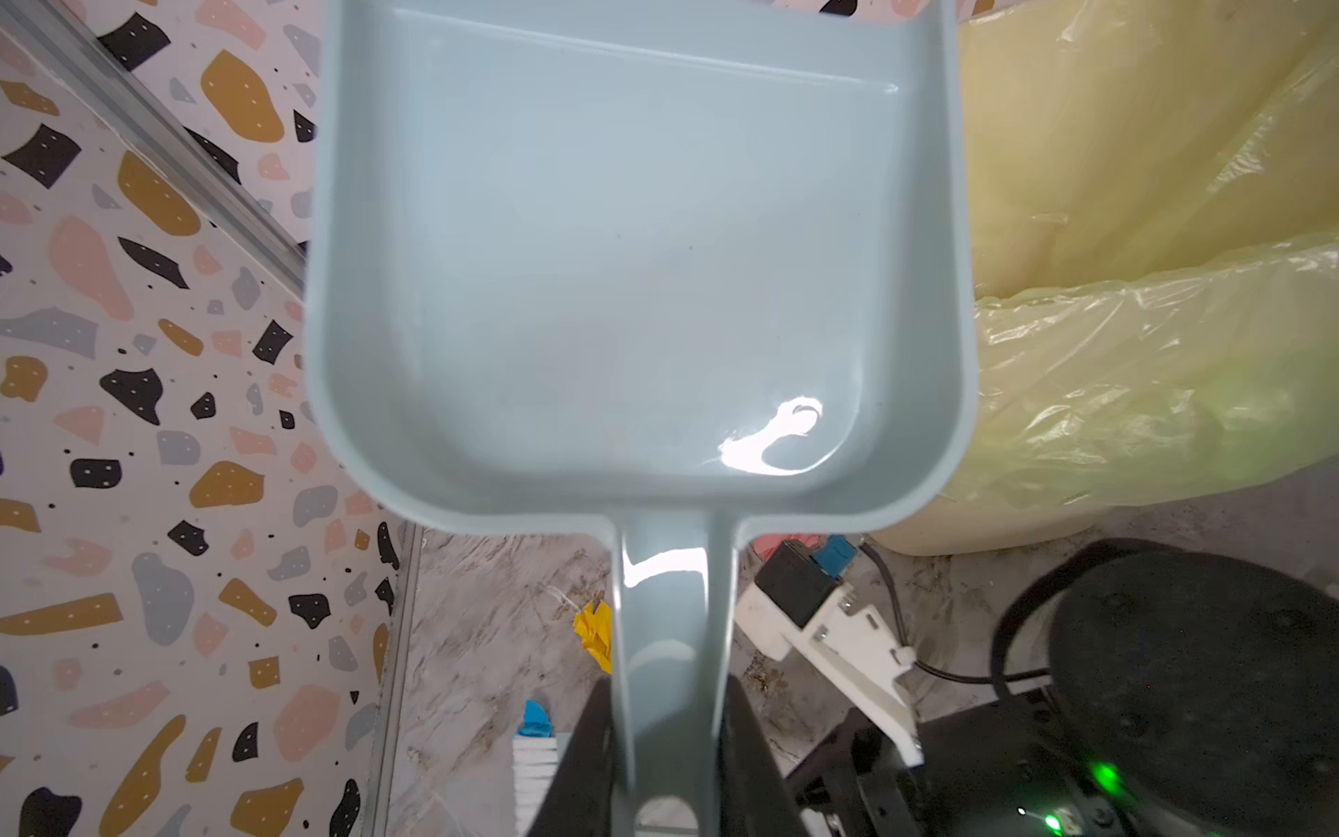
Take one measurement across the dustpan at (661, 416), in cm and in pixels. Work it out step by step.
True size: about 11.4 cm
Edges: (316, 416), (973, 416)
Size in the image = 973 - 316 = 657 px
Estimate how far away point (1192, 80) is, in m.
0.24
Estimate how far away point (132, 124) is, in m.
0.40
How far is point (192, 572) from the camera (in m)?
0.38
